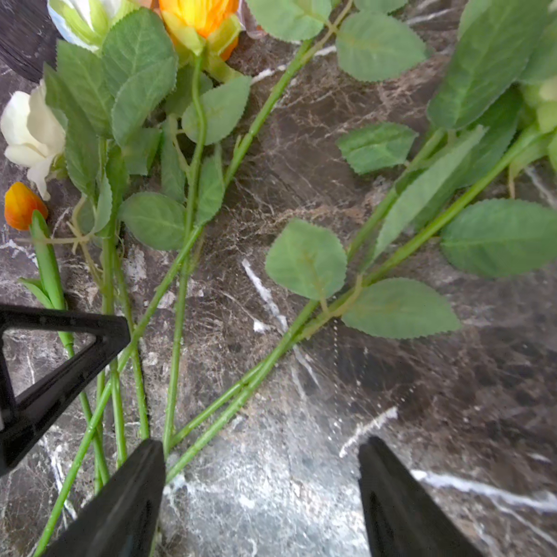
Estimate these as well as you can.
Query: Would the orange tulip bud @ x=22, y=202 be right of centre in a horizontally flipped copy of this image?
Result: Yes
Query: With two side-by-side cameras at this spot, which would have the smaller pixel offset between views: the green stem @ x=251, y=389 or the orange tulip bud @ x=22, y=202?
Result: The orange tulip bud
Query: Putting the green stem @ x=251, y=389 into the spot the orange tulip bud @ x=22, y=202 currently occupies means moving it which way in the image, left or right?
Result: Left
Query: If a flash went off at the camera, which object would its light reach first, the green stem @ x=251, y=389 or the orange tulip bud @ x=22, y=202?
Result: The green stem
